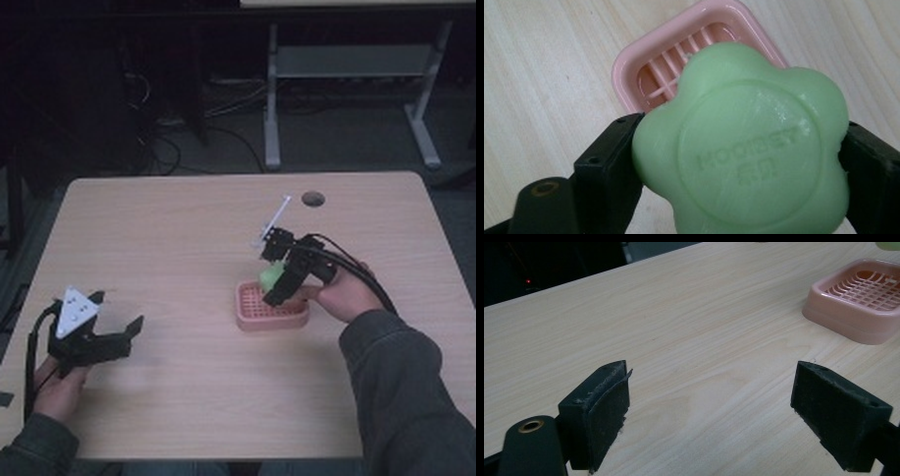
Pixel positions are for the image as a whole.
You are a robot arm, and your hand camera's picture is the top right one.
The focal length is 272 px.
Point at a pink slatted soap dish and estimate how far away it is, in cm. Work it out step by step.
Location: (647, 67)
Endpoints: (612, 76), (760, 27)
Size in the image = sqrt((760 - 612)**2 + (76 - 27)**2) = 156 px
Physical size ~ 8.2 cm
Depth = focal length * physical size / size in the image = 272 * 8.2 / 156 = 14.3 cm
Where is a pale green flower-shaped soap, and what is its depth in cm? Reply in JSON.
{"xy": [740, 158], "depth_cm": 6.8}
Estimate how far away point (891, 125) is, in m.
0.17
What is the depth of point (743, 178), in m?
0.07
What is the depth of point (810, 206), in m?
0.07
